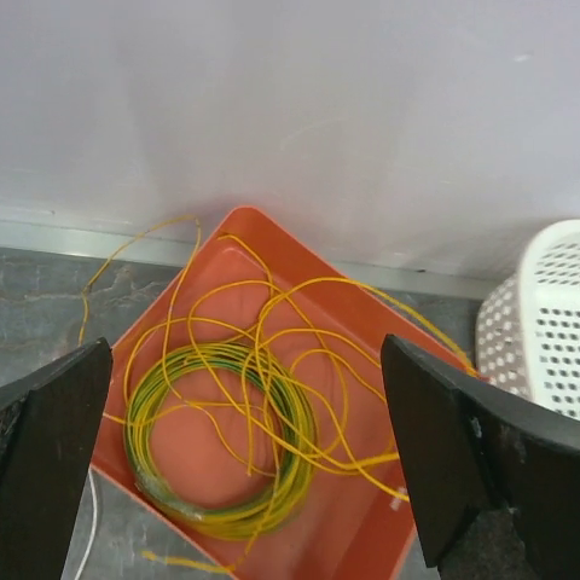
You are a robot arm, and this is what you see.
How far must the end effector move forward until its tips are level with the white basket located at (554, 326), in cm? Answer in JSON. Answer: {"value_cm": 14.9}
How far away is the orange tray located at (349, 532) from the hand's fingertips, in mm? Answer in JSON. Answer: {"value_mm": 219}
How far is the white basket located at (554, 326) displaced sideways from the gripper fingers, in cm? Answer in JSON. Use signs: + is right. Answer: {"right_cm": 25.9}
